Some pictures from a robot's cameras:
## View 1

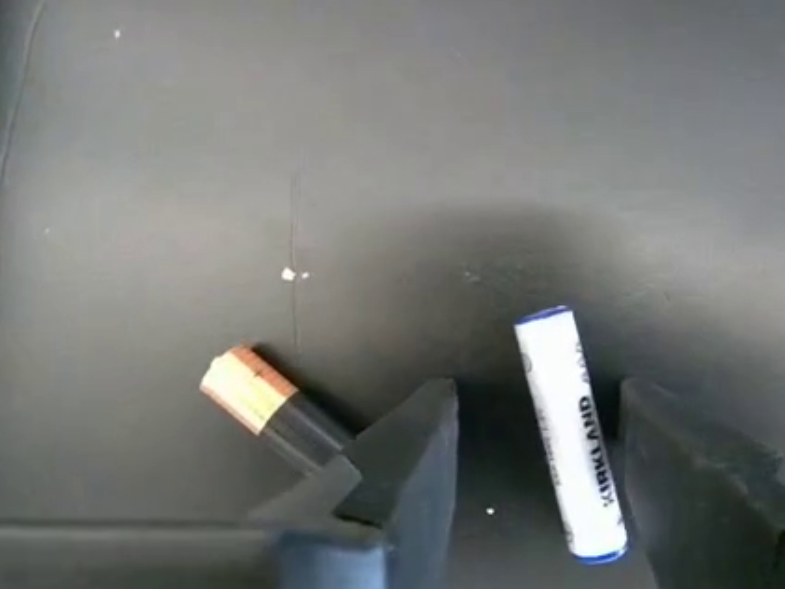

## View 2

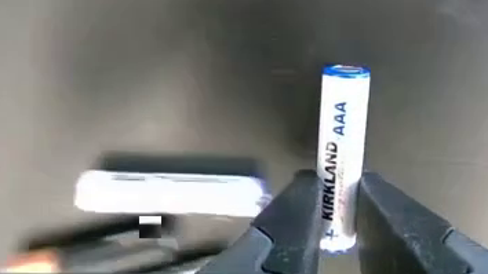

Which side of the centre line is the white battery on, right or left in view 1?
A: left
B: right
B
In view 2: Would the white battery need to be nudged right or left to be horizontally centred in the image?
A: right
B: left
B
